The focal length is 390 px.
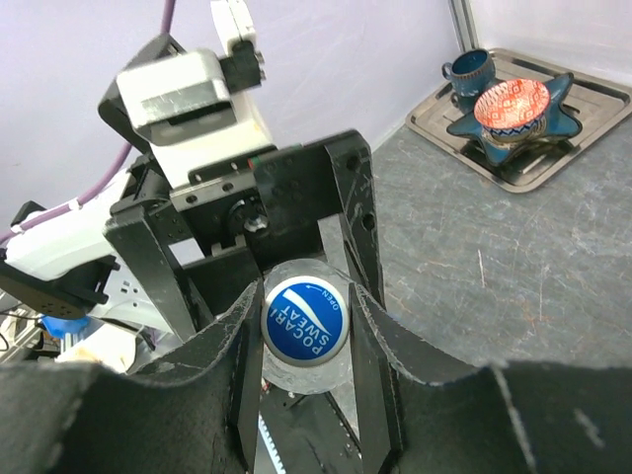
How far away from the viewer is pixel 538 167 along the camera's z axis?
0.64 metres

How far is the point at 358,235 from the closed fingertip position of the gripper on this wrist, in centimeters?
6.6

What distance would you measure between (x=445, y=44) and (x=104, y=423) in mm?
1020

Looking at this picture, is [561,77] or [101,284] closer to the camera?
[101,284]

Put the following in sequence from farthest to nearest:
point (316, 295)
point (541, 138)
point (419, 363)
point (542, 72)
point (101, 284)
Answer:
point (542, 72) → point (541, 138) → point (101, 284) → point (316, 295) → point (419, 363)

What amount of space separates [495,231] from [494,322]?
6.11 inches

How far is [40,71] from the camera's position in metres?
0.58

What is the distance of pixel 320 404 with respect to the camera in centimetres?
61.6

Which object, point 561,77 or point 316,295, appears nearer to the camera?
point 316,295

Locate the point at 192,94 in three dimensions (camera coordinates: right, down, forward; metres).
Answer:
(-0.051, -0.060, 0.161)

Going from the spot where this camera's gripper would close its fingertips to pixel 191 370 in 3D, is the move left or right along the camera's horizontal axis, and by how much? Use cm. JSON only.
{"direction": "left", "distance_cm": 2.1}

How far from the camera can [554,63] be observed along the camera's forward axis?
749 millimetres

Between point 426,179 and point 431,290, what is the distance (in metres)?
0.24

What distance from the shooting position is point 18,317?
4.041ft

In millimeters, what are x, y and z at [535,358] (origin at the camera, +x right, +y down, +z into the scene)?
(292, 160, 503)

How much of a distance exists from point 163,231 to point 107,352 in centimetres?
86.6

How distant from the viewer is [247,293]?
0.13 metres

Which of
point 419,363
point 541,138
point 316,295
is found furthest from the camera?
point 541,138

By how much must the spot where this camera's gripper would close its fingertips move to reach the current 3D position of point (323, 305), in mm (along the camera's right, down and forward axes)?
(5, 2, -22)

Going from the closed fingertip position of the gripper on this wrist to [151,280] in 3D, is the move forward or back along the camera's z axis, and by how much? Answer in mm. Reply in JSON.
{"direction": "forward", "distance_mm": 46}

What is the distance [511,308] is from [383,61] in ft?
1.89

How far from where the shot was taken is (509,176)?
0.66 m

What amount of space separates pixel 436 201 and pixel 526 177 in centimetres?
15.2

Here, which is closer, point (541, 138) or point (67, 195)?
point (541, 138)

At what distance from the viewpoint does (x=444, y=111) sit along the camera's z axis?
83.2cm

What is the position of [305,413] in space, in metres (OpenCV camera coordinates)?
(-0.014, 0.283, 0.619)

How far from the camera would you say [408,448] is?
63mm
